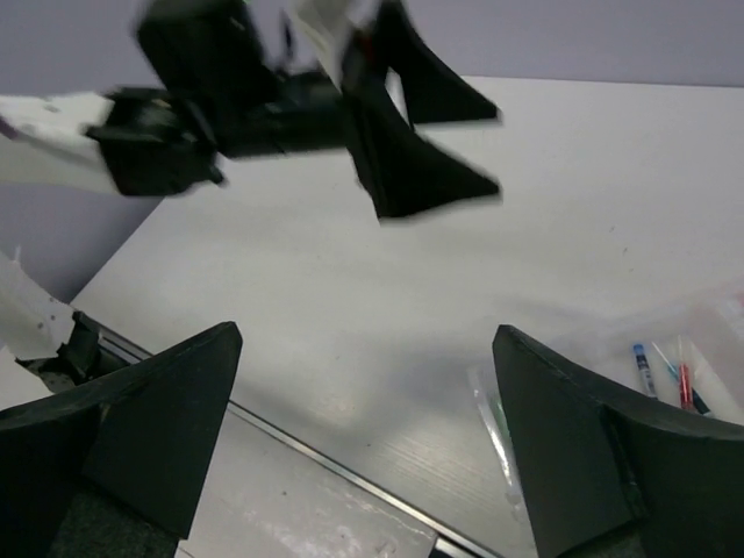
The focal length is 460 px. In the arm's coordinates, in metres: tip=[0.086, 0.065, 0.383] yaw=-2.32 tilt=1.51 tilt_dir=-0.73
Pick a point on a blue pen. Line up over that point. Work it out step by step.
Blue pen: pixel (642, 363)
Where the gripper would land: (497, 515)
Offset right in the picture: about 0.165 m
Offset up in the picture: about 0.132 m
Picture right, in the arm's axes = (cos(yaw), sin(yaw)) = (cos(-2.32), sin(-2.32)) = (-0.681, -0.732)
Picture up, in the arm's axes = (-sin(yaw), cos(yaw)) = (0.732, -0.681)
Move = offset right * picture right + offset up * picture up = 0.165 * (-0.681, -0.732) + 0.132 * (0.732, -0.681) = (-0.016, -0.211) m
Goal = tip + move = (0.086, 0.065) + (-0.016, -0.211) = (0.070, -0.146) m
Length of the move = sqrt((-0.016)^2 + (-0.211)^2) = 0.212 m
Lined up before moving (within 0.02 m)? 0.212 >= 0.02, so no
